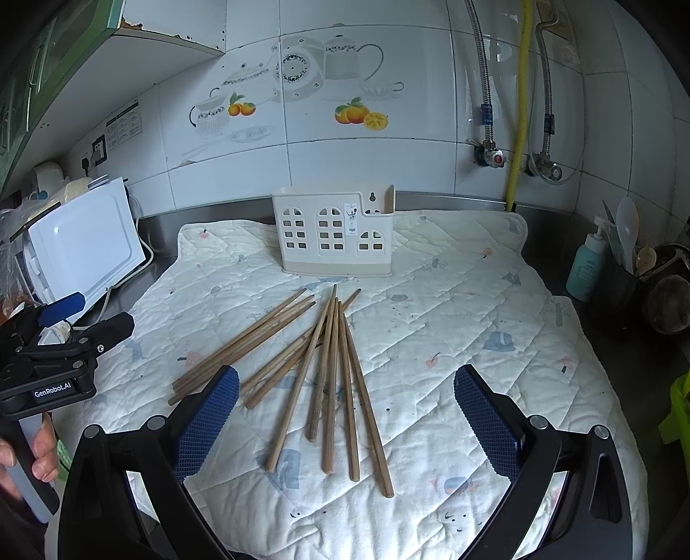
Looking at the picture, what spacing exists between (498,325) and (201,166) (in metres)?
0.656

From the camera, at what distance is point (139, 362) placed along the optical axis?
0.280m

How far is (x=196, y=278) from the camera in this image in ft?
1.533

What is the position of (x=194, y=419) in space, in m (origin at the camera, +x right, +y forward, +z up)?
(-0.049, 0.070, -0.041)

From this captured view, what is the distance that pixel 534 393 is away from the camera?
8.47 inches

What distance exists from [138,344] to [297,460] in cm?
30.3

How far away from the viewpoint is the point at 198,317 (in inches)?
14.24

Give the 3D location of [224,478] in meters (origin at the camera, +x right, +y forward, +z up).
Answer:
(-0.103, 0.170, -0.160)

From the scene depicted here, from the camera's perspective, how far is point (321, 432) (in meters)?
0.215

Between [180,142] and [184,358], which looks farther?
[180,142]

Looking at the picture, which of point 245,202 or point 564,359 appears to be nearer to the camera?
point 564,359

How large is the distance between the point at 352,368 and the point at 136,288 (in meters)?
0.555

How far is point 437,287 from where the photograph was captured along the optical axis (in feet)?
1.310

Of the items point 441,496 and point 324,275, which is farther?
point 324,275

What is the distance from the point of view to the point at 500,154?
35.0cm

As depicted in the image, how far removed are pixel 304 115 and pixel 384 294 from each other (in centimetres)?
37.1

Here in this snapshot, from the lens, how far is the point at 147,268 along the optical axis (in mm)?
571

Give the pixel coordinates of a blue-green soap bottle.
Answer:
(587, 263)
